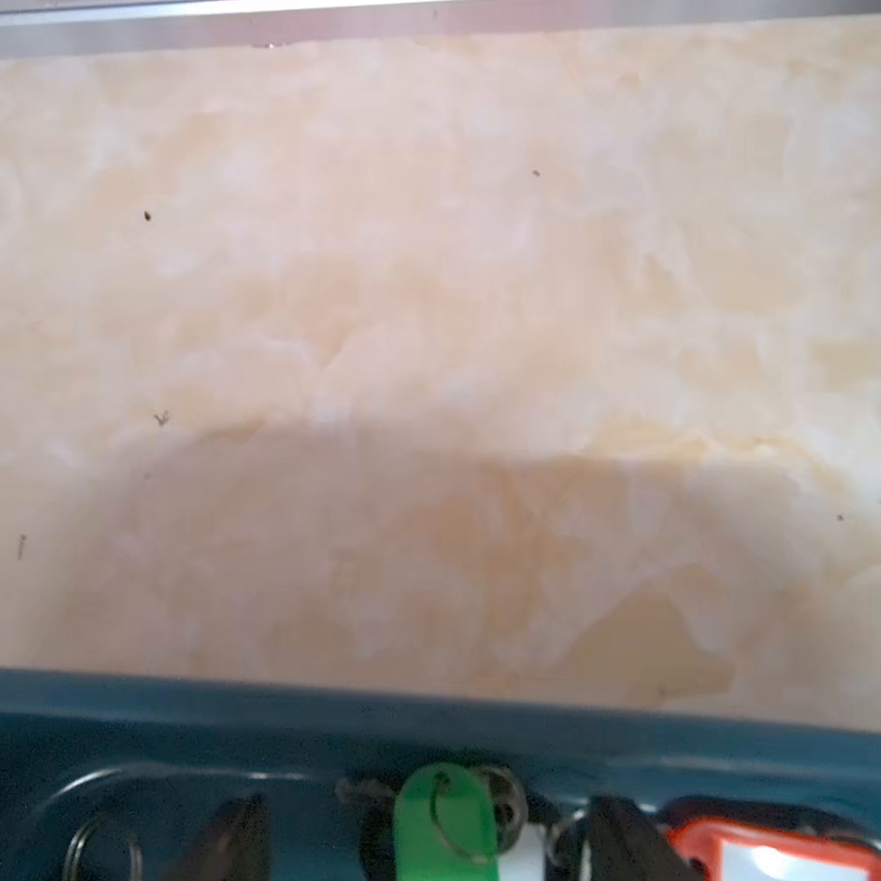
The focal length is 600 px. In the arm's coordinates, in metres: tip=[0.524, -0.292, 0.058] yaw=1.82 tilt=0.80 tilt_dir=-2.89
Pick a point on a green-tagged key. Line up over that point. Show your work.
Green-tagged key: at (445, 822)
Spot straight below the gripper: (422, 797)
Error right in the image ≈ 0.005 m
Error up in the image ≈ -0.005 m
Image right, in the arm's axes = (cos(yaw), sin(yaw)) = (cos(1.82), sin(1.82)) = (-0.247, 0.969)
Image up, in the arm's axes = (-sin(yaw), cos(yaw)) = (-0.969, -0.247)
Move = error right × image right + error up × image up = 0.005 × (-0.247, 0.969) + (-0.005) × (-0.969, -0.247) = (0.004, 0.006) m
New position = tip + move = (0.524, -0.292) + (0.004, 0.006) = (0.528, -0.286) m
Length of the move = √(0.004² + 0.006²) = 0.007 m
Already lined up (within 0.02 m)? 0.007 < 0.02, so yes
